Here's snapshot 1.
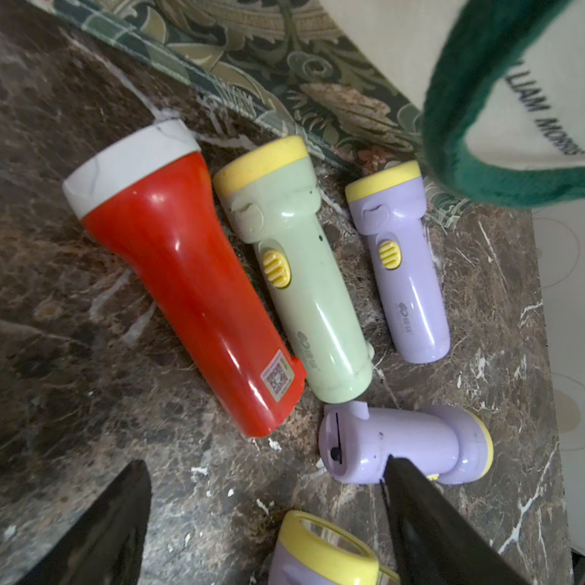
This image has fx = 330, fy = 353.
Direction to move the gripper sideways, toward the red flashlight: left.
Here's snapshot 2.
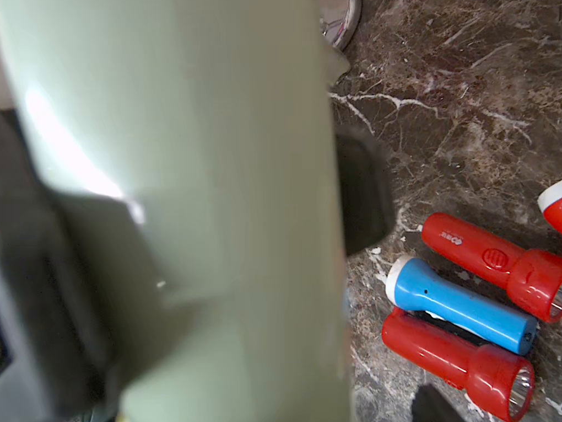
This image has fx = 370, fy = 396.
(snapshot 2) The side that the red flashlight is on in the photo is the right.
